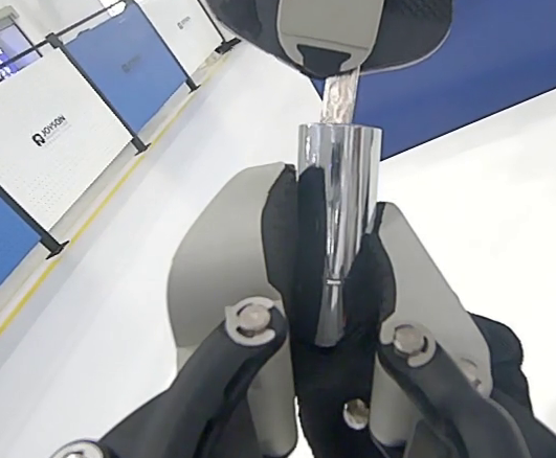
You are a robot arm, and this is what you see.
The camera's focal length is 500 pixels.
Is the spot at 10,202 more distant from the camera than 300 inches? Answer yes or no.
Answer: No.
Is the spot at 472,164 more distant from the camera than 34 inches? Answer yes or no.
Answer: No.
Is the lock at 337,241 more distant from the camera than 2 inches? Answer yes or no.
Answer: Yes.
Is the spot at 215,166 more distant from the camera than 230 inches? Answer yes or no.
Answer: No.
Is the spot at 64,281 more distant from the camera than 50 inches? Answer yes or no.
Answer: Yes.
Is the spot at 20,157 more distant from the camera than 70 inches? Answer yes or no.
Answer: Yes.
